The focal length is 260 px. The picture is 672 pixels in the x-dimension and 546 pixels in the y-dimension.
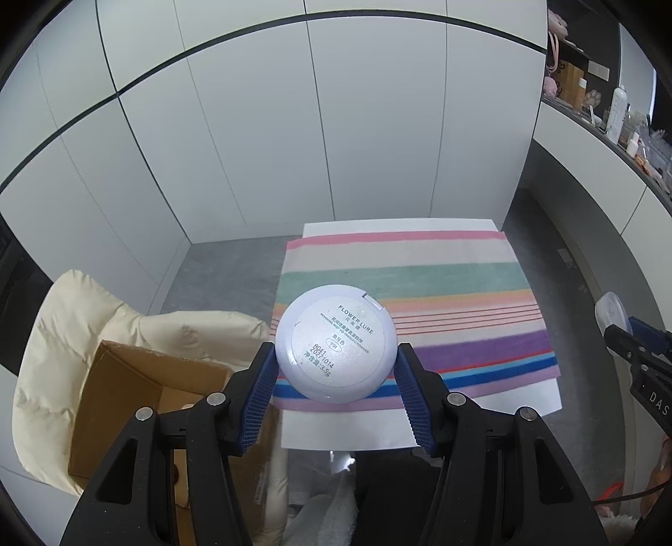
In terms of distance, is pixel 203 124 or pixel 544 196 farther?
pixel 544 196

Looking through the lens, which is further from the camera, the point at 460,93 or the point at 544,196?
the point at 544,196

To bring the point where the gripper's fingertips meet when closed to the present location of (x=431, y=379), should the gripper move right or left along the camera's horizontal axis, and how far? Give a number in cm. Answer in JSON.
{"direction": "right", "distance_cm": 3.9}

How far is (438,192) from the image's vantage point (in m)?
1.064

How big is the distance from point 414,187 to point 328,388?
3.689 ft

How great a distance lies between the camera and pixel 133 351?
311 mm

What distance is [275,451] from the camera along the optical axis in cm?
38.7

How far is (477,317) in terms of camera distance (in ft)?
1.548

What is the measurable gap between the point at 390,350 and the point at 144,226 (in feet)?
4.438

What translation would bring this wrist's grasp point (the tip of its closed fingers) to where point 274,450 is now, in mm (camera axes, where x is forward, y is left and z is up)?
(252, 106, -262)

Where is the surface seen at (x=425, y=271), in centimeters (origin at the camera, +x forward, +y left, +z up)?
(55.5, -20.5, 3.0)

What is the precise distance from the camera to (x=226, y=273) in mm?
1239

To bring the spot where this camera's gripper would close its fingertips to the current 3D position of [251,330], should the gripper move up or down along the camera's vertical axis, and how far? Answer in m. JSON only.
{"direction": "down", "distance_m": 0.050}

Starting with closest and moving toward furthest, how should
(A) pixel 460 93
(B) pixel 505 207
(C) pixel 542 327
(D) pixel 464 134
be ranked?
(C) pixel 542 327, (A) pixel 460 93, (D) pixel 464 134, (B) pixel 505 207

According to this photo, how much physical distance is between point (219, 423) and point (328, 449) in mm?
369

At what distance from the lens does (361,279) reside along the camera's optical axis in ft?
1.832

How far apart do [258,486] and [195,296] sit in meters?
1.080

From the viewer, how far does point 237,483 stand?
239 mm

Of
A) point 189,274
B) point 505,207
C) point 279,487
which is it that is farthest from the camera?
point 189,274

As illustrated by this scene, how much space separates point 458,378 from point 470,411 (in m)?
0.399

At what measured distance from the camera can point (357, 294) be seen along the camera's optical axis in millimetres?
128

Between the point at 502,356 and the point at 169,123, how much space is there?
1406 millimetres

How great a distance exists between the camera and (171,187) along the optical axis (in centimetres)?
108.0

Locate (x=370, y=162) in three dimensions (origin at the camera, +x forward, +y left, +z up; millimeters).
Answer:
(980, -152, 507)

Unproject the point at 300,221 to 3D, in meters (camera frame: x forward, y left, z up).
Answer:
(1.269, 0.169, 0.316)

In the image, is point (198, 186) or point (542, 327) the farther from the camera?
point (198, 186)

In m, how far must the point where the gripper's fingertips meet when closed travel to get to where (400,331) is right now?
0.372
